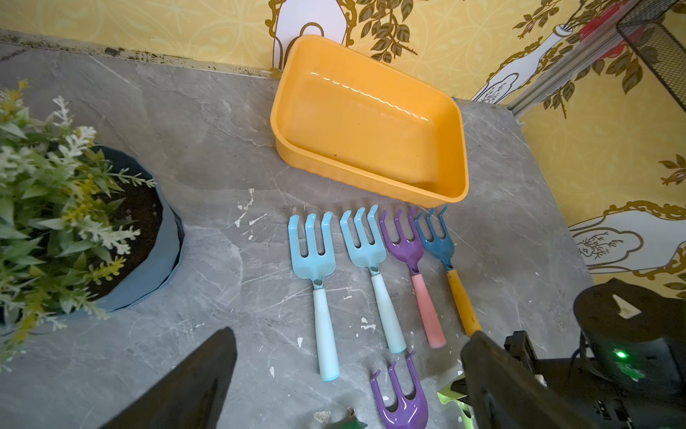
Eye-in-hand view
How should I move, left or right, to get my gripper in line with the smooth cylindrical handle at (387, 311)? My answer: right.
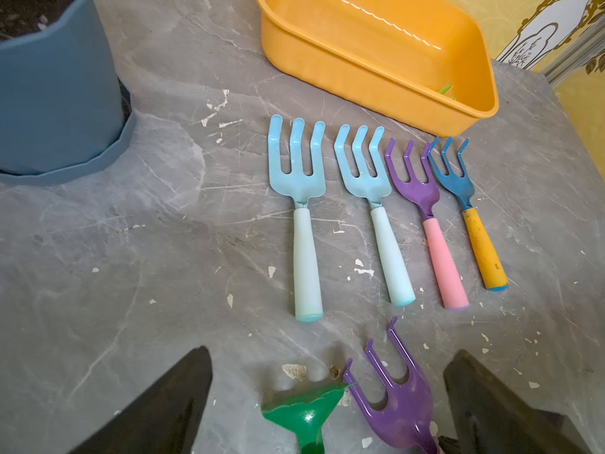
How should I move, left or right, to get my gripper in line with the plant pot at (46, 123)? My answer: left.
